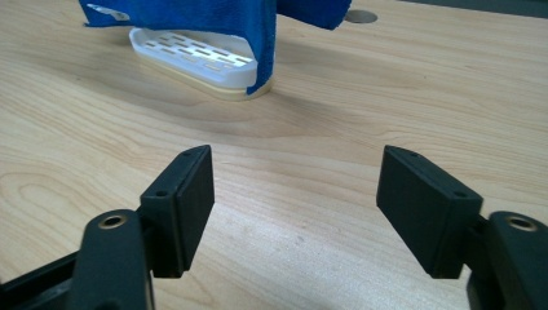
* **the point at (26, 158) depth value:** 20.1 cm.
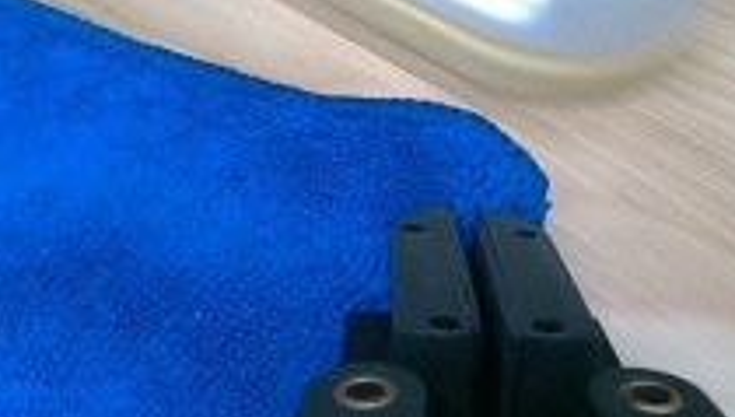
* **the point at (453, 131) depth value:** 14.0 cm.
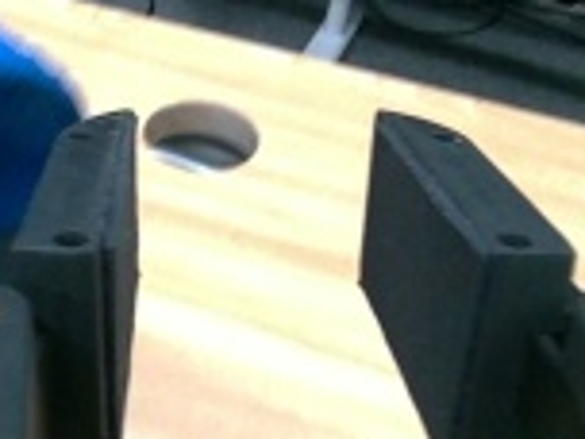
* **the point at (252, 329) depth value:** 28.7 cm.
